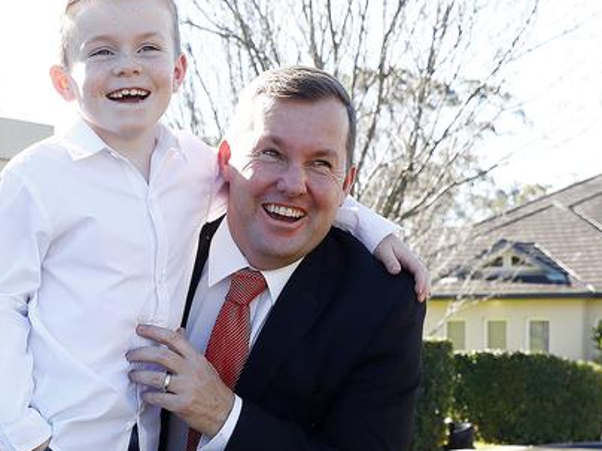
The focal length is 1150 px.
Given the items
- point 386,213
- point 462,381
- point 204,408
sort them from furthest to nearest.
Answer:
point 462,381 > point 386,213 > point 204,408

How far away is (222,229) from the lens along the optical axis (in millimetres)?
3181

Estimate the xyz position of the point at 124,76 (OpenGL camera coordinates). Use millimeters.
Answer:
(-445, 376, -2932)

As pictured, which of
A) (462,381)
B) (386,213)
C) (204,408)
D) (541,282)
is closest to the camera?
(204,408)

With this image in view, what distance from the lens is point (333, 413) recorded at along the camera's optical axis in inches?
117

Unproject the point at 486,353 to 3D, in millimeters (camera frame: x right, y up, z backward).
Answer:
(2501, -1727, -15472)

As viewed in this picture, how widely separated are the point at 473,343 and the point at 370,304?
95.5 feet

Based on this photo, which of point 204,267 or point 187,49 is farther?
point 187,49

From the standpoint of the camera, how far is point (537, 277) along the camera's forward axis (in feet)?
104

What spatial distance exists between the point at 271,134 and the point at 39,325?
0.76m

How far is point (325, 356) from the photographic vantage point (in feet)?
9.80

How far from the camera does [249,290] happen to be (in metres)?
3.07

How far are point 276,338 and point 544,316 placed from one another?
29218mm

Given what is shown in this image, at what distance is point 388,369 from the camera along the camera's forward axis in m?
2.98

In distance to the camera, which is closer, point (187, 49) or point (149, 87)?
point (149, 87)

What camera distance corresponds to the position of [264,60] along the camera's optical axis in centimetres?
1143

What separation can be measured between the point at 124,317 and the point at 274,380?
0.44 m

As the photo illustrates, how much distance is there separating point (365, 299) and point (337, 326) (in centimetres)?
11

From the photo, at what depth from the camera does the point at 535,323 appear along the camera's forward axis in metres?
31.5

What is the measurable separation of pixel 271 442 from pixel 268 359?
0.26 metres

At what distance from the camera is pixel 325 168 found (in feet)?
9.86

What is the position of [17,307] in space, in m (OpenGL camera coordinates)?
(-0.68, -0.20, -2.77)
